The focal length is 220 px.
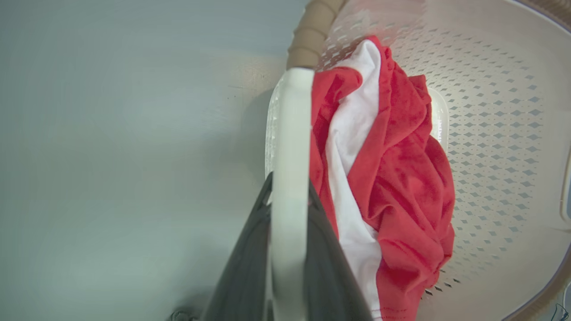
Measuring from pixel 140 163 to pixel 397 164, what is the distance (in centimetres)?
27.5

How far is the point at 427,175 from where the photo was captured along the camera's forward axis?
166 millimetres

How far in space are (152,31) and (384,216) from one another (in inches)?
11.04

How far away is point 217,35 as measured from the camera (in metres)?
0.240

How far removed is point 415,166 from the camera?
0.541 feet

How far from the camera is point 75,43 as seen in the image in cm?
21.6

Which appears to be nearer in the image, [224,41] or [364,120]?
[364,120]

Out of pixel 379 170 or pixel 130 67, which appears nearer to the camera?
pixel 379 170

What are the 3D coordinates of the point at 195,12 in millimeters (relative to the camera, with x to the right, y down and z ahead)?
(-96, -153, 229)

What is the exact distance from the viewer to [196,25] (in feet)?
0.760

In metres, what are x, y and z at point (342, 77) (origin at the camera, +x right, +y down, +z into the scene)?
(0.039, -0.053, 0.148)

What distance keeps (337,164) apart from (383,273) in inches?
3.36

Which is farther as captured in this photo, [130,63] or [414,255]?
[130,63]

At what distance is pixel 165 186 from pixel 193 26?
187mm

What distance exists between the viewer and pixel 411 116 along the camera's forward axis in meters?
0.169

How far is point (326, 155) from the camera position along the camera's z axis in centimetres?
15.5

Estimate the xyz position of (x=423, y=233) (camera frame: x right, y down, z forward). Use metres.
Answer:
(0.096, 0.054, 0.149)

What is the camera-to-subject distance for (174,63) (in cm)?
23.5

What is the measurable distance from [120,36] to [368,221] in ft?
0.960

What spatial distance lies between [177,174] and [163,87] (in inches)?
4.11

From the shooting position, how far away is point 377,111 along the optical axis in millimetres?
164
